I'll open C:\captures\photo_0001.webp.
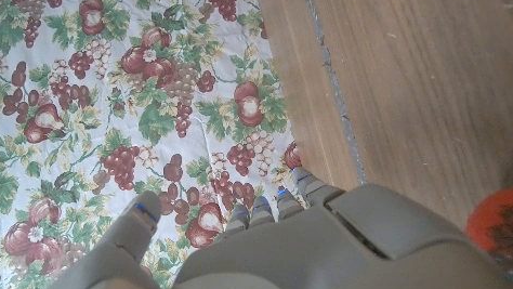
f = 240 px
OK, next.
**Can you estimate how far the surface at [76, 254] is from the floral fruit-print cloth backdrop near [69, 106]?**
30 centimetres.

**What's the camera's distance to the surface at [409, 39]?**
16 centimetres.

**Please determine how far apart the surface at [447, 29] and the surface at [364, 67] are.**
8 centimetres.

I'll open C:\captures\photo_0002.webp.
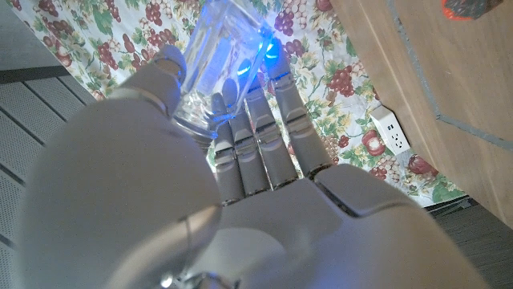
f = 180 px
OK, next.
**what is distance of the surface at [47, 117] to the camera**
113 centimetres.

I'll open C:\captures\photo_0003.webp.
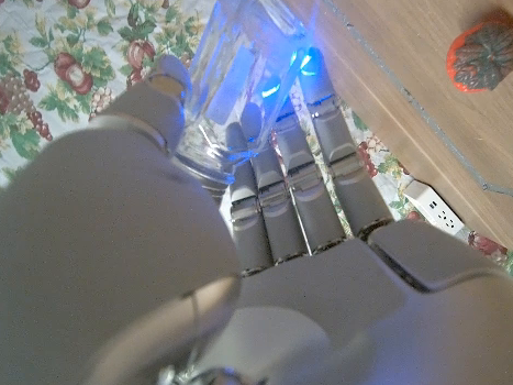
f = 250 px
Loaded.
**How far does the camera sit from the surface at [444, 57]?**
22 centimetres.

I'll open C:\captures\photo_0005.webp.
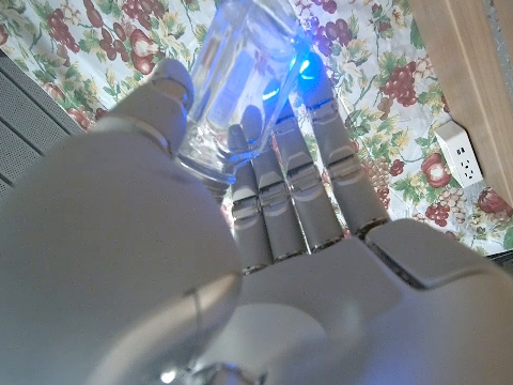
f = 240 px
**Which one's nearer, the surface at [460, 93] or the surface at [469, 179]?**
The surface at [460, 93].

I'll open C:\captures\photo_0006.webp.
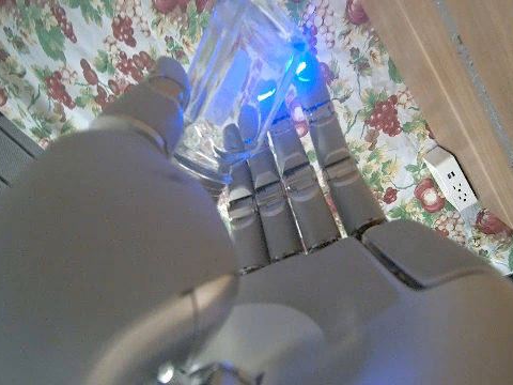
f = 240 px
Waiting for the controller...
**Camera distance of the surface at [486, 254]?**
59 centimetres.

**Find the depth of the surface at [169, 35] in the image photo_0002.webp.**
60 centimetres.

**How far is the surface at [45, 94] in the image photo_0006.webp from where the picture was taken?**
71 centimetres.

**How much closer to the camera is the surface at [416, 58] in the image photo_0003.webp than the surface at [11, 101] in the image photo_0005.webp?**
107 centimetres.

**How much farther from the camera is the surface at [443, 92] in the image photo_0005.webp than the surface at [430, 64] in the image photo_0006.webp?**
14 centimetres.

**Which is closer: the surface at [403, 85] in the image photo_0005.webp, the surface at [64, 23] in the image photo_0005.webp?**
The surface at [403, 85] in the image photo_0005.webp.

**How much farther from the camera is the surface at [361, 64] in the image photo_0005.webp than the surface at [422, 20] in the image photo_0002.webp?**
27 centimetres.

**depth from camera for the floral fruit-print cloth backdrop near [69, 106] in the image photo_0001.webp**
53 centimetres.

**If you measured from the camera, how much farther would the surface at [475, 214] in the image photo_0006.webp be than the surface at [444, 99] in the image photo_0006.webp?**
18 centimetres.

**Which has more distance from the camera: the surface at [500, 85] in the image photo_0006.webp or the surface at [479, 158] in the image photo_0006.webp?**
The surface at [479, 158] in the image photo_0006.webp.

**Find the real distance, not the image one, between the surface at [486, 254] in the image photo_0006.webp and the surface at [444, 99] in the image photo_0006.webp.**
47 centimetres.

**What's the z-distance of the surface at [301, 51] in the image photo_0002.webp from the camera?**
55 centimetres.

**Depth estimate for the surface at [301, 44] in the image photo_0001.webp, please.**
36 centimetres.

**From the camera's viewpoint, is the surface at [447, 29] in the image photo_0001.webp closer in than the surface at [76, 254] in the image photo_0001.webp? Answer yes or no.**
Yes.

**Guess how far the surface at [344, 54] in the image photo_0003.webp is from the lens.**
39 centimetres.

